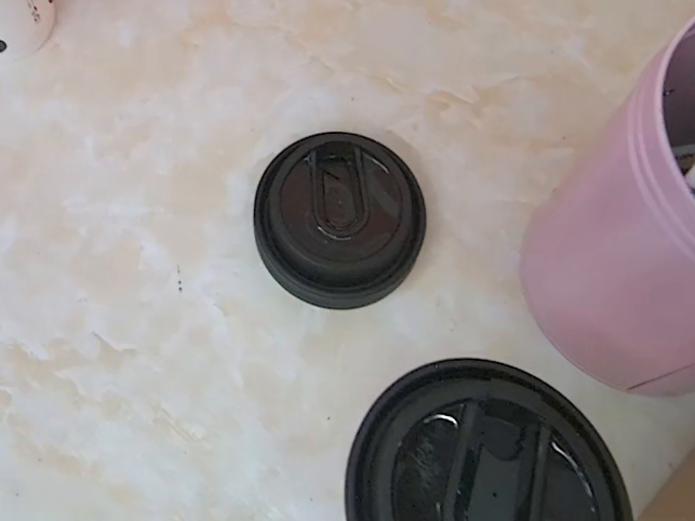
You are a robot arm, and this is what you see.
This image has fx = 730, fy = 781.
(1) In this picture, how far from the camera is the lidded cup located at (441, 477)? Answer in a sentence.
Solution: The estimated depth of the lidded cup located at (441, 477) from the camera is 261mm.
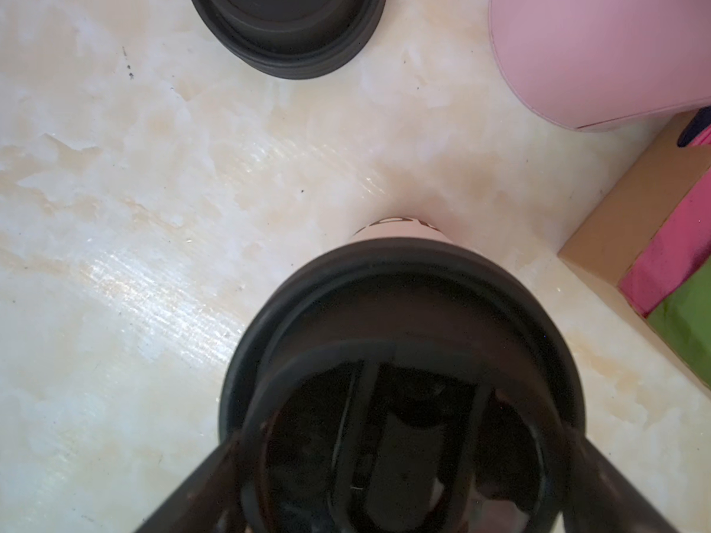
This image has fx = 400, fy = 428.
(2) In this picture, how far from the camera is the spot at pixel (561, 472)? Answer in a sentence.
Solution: The estimated depth of the spot at pixel (561, 472) from the camera is 80mm.
